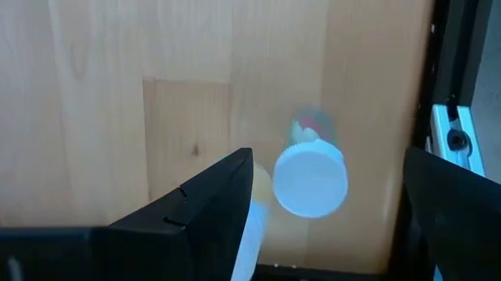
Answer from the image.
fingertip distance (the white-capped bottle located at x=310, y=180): 9 millimetres.
